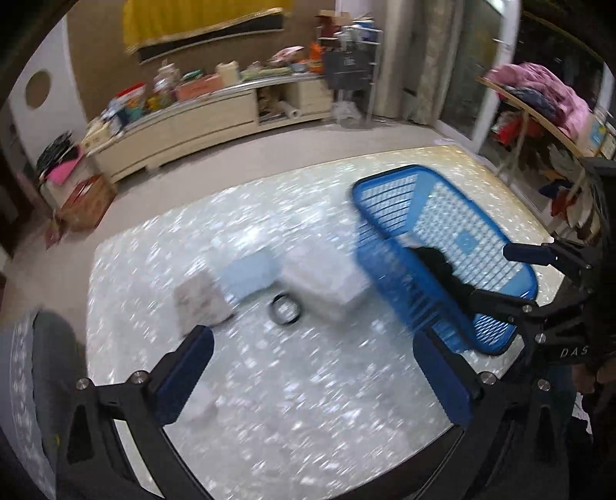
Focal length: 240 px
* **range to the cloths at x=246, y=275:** 0.354 meters
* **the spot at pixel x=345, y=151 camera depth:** 1.396 meters
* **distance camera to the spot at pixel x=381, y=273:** 0.312 meters
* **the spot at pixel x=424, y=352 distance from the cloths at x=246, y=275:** 0.302 meters
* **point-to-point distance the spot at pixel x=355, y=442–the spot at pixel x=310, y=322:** 0.182 meters
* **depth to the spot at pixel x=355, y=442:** 0.225 meters
